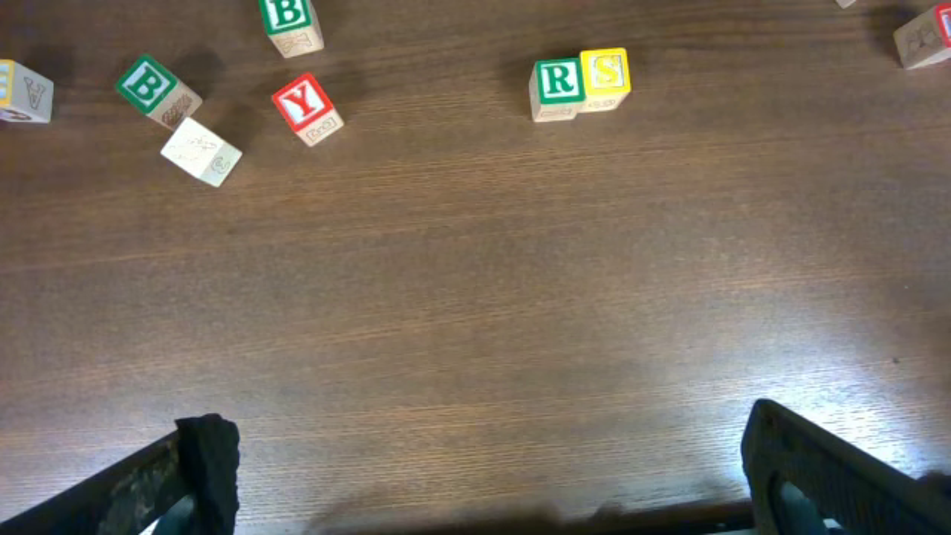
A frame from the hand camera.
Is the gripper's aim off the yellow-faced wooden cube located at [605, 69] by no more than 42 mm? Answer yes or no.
No
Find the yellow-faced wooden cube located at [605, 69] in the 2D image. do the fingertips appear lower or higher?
Lower
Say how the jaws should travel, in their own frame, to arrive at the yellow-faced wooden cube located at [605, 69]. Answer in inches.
Right 3.3 in, up 2.0 in and forward 10.6 in
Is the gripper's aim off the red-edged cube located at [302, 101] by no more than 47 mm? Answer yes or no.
No
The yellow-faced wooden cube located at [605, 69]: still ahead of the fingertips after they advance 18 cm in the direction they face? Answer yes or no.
Yes
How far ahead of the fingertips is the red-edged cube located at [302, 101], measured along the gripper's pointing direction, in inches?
~9.9 in
